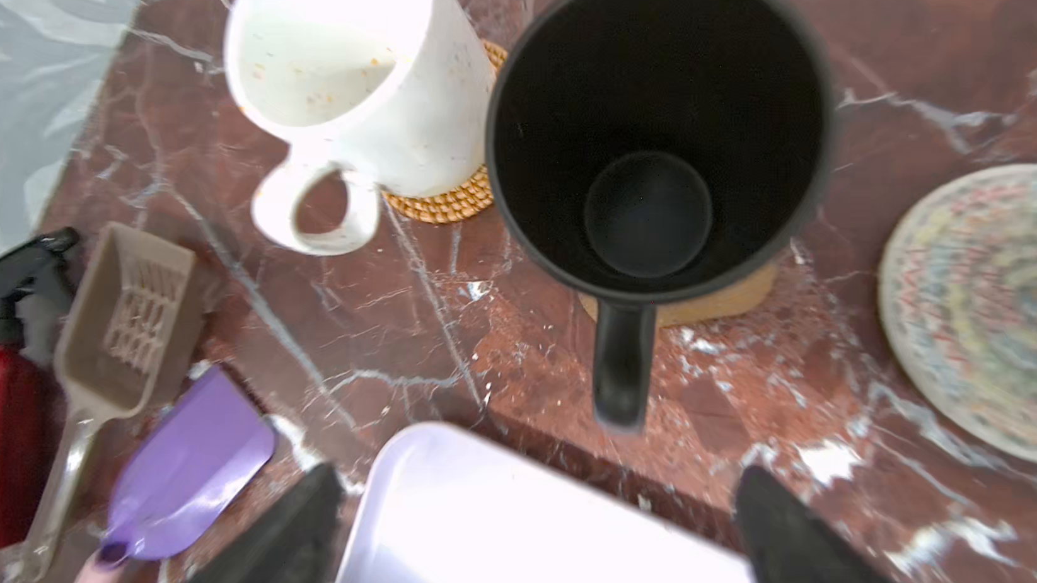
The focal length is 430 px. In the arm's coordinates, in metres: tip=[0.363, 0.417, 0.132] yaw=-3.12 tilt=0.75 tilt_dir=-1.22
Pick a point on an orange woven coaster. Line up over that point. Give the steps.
Orange woven coaster: pixel (449, 208)
Spot straight below the gripper: (597, 412)
Gap right in the picture ~ -0.078 m
Gap up in the picture ~ 0.100 m
Picture right, in the arm's axes = (cos(yaw), sin(yaw)) = (cos(-3.12), sin(-3.12)) = (-1.000, -0.022)
Picture up, in the arm's axes = (-sin(yaw), cos(yaw)) = (0.022, -1.000)
Move = gap right * picture right + gap up * picture up = -0.078 * (-1.000, -0.022) + 0.100 * (0.022, -1.000) = (0.080, -0.098) m
Goal = tip + move = (0.363, 0.417) + (0.080, -0.098) = (0.443, 0.319) m
Distance to move = sqrt(0.080**2 + (-0.098)**2) = 0.127 m
Lined up to begin with (within 0.02 m)? 0.127 >= 0.02, so no
